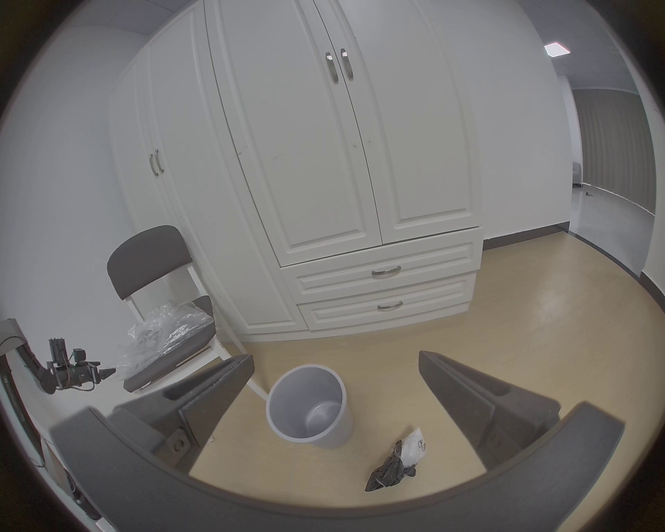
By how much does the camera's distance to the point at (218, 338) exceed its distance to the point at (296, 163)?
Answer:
I'd say 487 mm.
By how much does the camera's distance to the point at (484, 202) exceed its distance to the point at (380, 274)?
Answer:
I'd say 336 mm.
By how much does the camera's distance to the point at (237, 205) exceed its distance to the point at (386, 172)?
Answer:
I'd say 80 mm.
